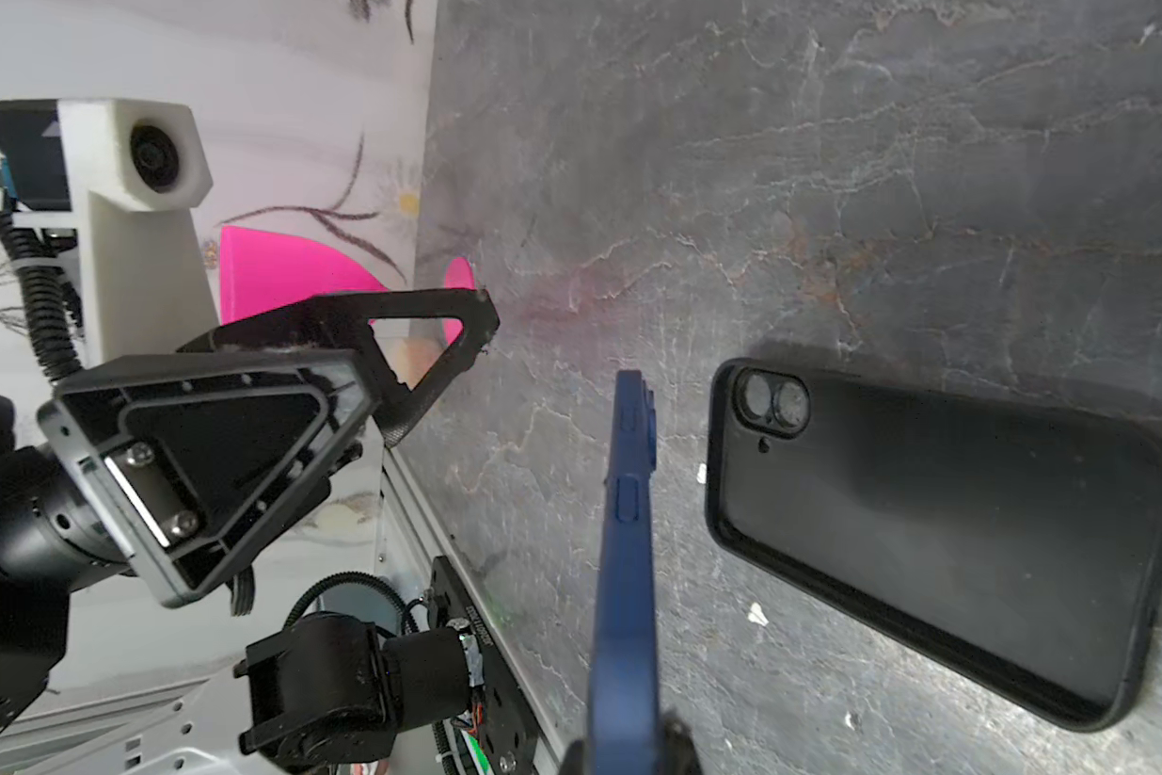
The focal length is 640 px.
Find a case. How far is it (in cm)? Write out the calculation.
Pixel: (944, 538)
Endpoints: (904, 644), (959, 394)
Span in the image = sqrt((959 - 904)**2 + (644 - 394)**2) = 256 px
Actual span ~ 7.5 cm
Distance from the camera = focal length * actual span / span in the image = 640 * 7.5 / 256 = 18.8 cm
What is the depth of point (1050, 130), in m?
0.168
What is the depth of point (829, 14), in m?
0.225
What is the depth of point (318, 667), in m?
0.417
